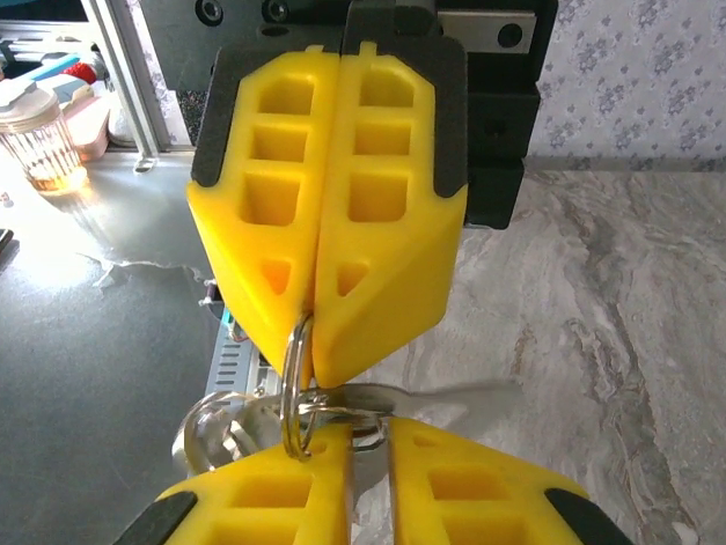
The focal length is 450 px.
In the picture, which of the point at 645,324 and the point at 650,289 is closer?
the point at 645,324

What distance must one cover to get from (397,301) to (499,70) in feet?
0.263

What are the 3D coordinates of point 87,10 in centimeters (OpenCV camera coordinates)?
(-35.1, -33.3, 57.2)

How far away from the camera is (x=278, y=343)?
7.5 centimetres

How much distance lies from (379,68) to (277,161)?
2.8cm

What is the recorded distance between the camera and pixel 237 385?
1.497 feet

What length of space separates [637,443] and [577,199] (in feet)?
1.236

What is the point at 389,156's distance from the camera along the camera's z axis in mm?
82

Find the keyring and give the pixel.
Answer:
(294, 390)

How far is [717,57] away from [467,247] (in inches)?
18.94

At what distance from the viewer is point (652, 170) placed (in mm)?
807

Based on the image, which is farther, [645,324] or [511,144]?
[645,324]

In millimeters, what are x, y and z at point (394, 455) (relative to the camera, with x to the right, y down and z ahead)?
(5, 32, 78)

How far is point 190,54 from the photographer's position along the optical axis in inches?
4.55

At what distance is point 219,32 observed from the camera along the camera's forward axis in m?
0.112

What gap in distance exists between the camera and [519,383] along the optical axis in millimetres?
464

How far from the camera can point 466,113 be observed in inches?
3.38

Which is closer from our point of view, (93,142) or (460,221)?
(460,221)
